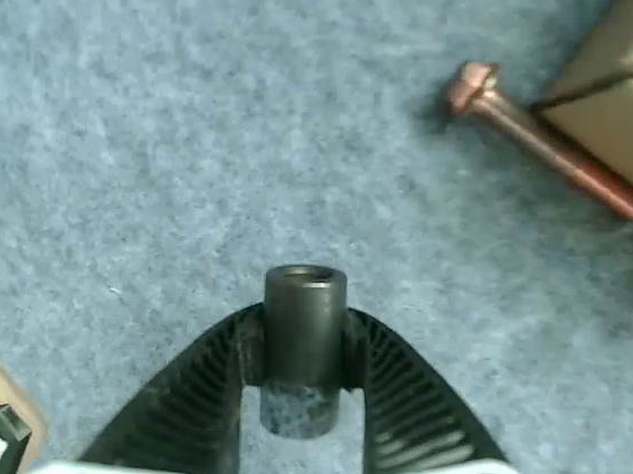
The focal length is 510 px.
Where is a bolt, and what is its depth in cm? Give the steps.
Location: (472, 94)
Endpoints: (455, 77), (630, 183)
Size in pixels = √((630 − 455)² + (183 − 77)²) = 205 px
Physical size ≈ 6.4 cm
Depth = focal length × physical size ÷ size in pixels = 510 × 6.4 ÷ 205 = 15.9 cm
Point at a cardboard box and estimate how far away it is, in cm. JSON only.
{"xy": [616, 98], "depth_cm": 11.6}
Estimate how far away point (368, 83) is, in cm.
16.1
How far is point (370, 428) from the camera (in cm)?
8.8
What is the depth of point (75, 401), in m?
0.170
